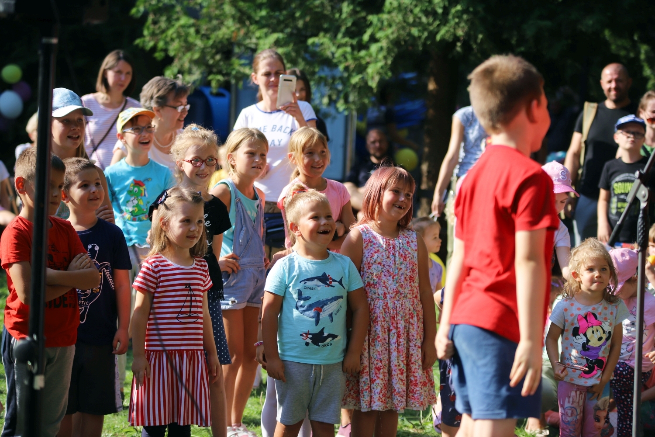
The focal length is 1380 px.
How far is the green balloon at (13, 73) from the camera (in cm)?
2056.2
